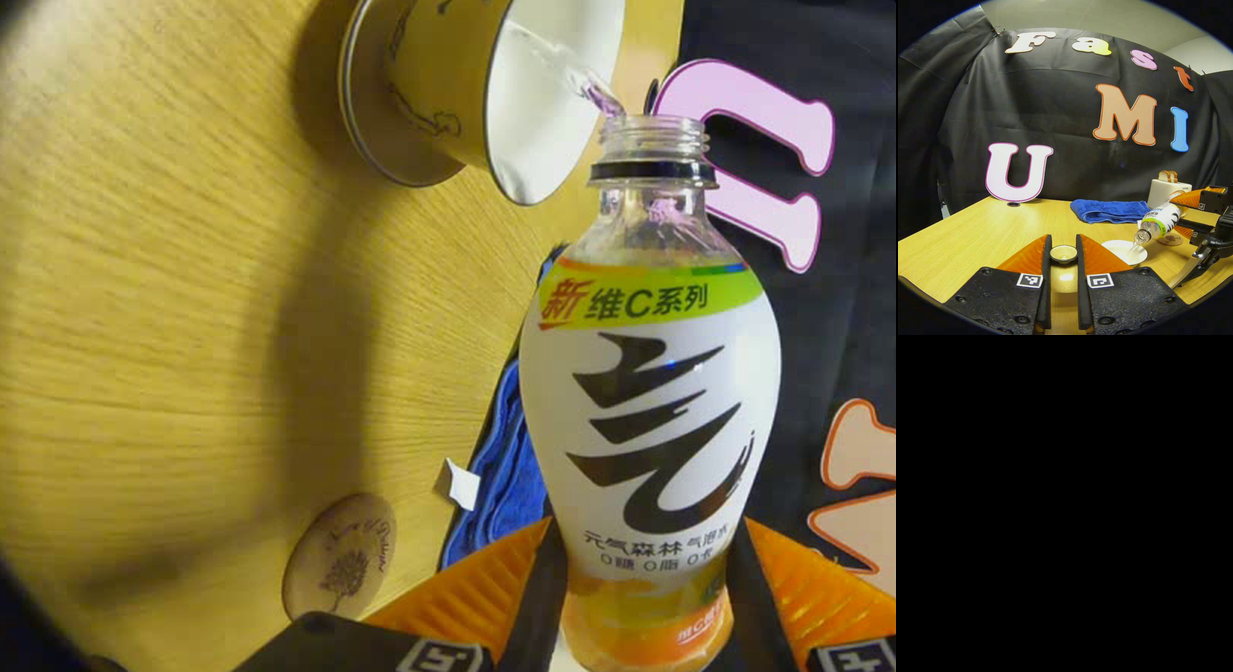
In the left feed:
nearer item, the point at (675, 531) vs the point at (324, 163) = The point at (675, 531)
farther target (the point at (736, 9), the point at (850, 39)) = The point at (736, 9)
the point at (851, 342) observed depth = 44.5cm
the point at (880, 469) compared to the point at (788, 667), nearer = The point at (788, 667)
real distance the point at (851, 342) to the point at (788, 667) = 59.7cm
